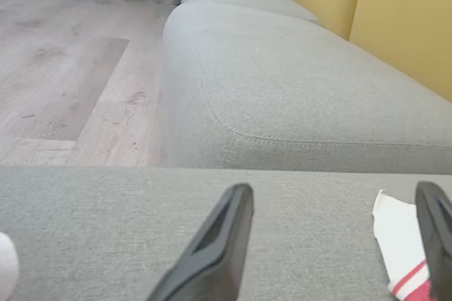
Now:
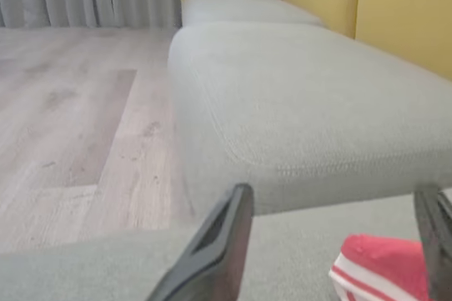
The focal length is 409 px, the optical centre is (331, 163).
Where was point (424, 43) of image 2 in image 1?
[412, 53]
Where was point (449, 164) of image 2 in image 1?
[415, 158]
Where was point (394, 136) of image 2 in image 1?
[369, 125]
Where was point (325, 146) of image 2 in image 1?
[303, 124]
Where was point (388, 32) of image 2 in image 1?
[380, 39]
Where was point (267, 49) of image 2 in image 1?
[262, 34]
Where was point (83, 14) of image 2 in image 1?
out of view
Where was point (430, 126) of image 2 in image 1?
[403, 122]
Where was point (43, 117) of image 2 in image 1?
[29, 70]
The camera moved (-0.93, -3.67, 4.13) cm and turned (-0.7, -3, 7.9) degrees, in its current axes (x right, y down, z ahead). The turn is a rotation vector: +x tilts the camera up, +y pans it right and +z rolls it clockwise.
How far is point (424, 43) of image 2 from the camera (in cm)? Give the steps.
In image 1: (412, 53)
Lens distortion: small
With the camera's turn undone = (412, 53) rotated by (0.7, 3, -7.9) degrees = (418, 35)
Disparity in y = 35 - 43 = -8 px, too small to triangulate
Depth by eye ≈ 110.7 cm
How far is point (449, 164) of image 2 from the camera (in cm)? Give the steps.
In image 1: (415, 158)
Lens distortion: small
With the camera's turn undone = (415, 158) rotated by (0.7, 3, -7.9) degrees = (436, 140)
Disparity in y = 140 - 164 = -24 px
Pixels from centre = 140 - 163 = -23 px
Depth = (focal length · move down - pixels from centre · move ahead) / disparity = (409 · (-3.67) - (-23) · 4.13) / (-24) = (-1501.03 - (-94.99)) / (-24) = -1406.04 / (-24) = 58.6 cm
